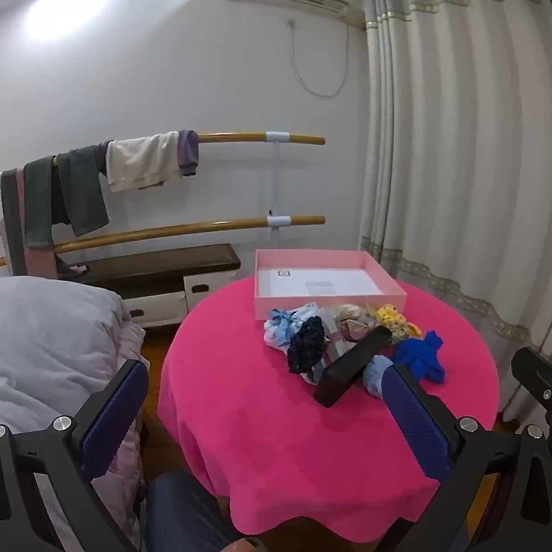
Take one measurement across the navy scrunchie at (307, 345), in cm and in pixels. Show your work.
True size ≈ 8.3 cm
Opposite edges: (292, 373), (321, 321)
Size in the image = sqrt((321 - 292)^2 + (373 - 321)^2) = 60 px
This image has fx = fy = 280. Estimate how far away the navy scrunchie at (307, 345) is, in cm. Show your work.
Distance from the camera = focal length * true size / size in the image = 280 * 8.3 / 60 = 38.7 cm
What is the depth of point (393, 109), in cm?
137.0
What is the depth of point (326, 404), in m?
0.331
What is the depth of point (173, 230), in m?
1.466
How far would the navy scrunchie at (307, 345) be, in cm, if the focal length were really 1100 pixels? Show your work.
Distance from the camera = focal length * true size / size in the image = 1100 * 8.3 / 60 = 152.2 cm
